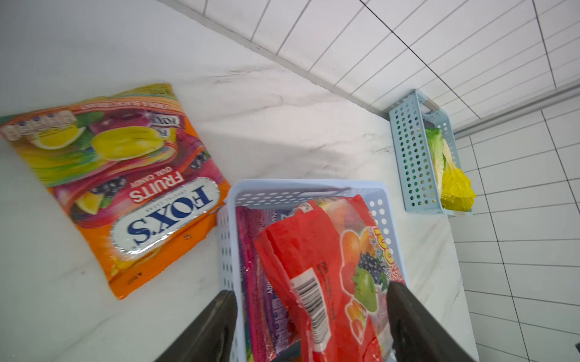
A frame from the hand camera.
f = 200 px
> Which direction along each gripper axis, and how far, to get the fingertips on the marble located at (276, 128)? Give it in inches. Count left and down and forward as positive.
+1.4, -0.4, +10.7
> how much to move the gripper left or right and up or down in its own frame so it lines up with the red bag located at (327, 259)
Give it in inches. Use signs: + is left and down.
-1.0, +1.9
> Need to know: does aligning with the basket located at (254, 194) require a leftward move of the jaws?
Yes.
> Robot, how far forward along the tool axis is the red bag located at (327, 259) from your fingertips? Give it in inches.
2.6
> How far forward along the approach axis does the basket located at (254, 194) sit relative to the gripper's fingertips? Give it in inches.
4.5
